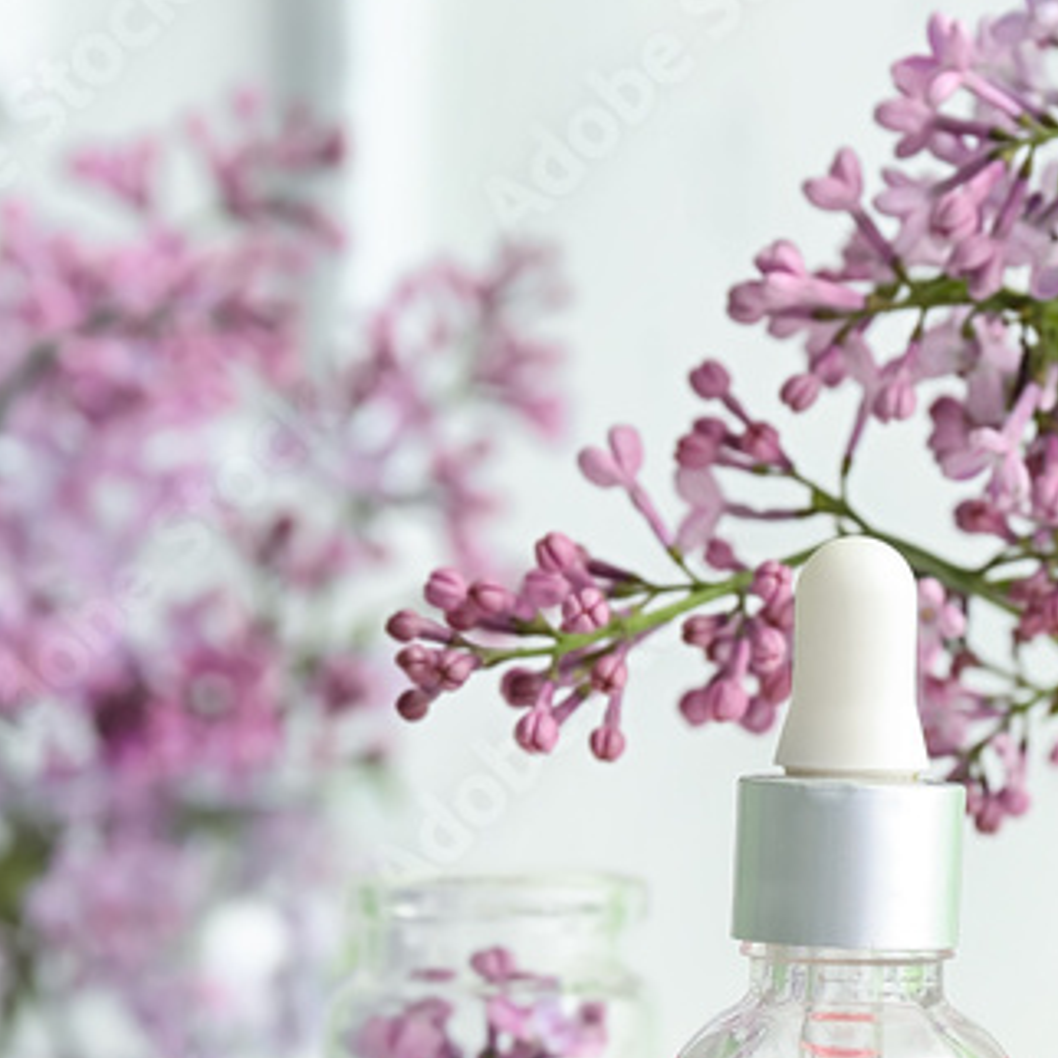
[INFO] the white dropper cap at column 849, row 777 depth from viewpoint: 462 mm
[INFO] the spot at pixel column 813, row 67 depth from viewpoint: 827 mm
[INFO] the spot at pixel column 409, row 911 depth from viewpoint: 540 mm
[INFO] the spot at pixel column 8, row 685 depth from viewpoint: 686 mm
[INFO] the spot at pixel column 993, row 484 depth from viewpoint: 492 mm
